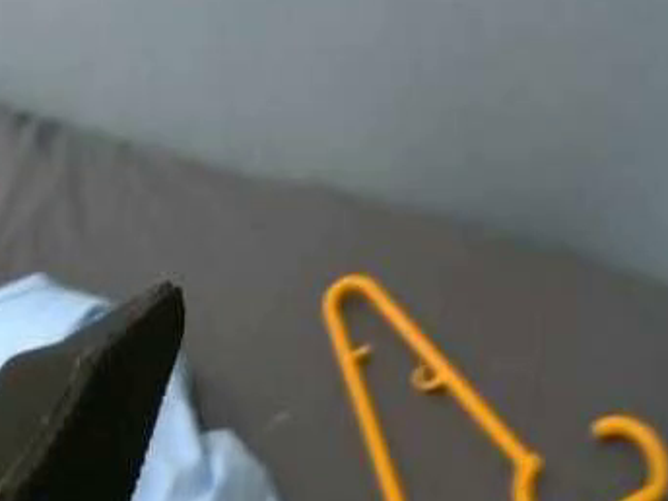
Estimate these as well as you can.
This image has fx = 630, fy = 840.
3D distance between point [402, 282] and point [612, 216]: 8 in
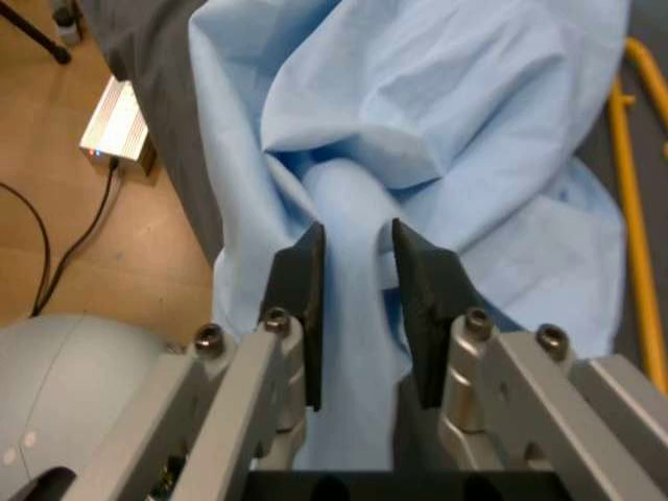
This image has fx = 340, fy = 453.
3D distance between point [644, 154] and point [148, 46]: 19 in
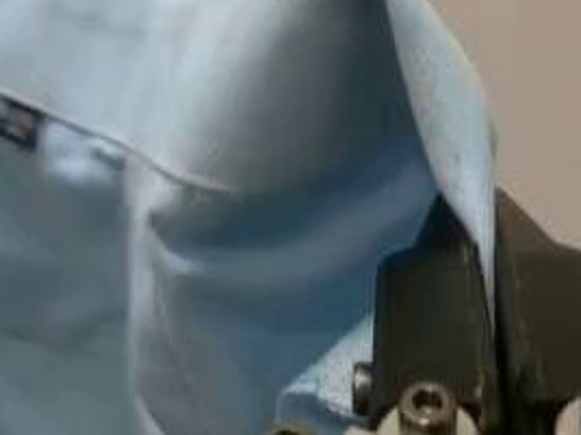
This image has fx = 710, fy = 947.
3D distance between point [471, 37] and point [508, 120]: 2 in
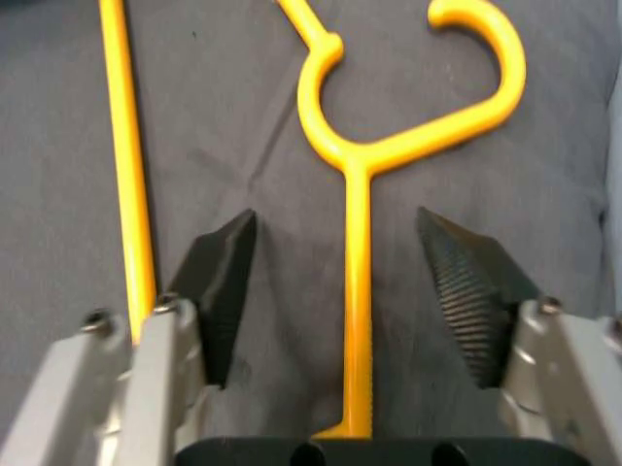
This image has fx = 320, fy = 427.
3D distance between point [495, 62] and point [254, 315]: 6 in
